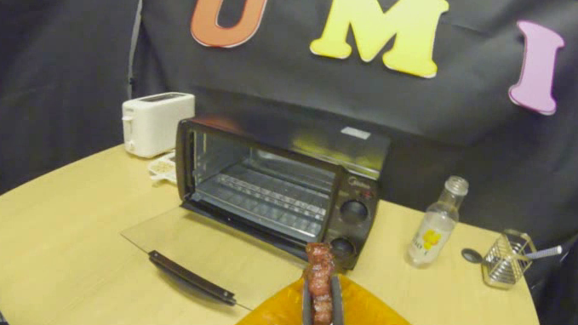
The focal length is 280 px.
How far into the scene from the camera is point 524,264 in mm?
355

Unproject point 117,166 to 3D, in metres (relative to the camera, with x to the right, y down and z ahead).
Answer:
(-0.492, 0.006, 0.663)

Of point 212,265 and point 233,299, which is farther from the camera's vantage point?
point 212,265

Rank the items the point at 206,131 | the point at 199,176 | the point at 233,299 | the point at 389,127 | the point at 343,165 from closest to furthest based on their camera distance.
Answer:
the point at 233,299
the point at 343,165
the point at 206,131
the point at 199,176
the point at 389,127

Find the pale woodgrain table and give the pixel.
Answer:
[51, 270]

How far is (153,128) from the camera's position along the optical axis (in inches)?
26.97

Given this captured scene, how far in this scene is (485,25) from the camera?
19.65 inches

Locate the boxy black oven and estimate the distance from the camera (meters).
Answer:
[281,193], 0.560 meters

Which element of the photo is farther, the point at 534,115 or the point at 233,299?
the point at 534,115

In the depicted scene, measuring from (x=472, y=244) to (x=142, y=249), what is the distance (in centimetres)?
71.2

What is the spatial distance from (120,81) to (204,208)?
0.69m

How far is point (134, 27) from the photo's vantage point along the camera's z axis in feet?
2.39

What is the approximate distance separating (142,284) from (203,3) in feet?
2.87

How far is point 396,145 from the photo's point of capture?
694mm

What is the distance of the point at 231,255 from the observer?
1.391 ft

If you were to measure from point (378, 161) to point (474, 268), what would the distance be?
14.36 inches

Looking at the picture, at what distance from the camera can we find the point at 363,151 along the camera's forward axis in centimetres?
43.4

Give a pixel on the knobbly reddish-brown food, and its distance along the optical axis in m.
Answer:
[319,287], 0.115 m

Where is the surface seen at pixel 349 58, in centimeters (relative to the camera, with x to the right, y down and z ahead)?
(15.6, -32.0, 67.1)

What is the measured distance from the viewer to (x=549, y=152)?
512 mm
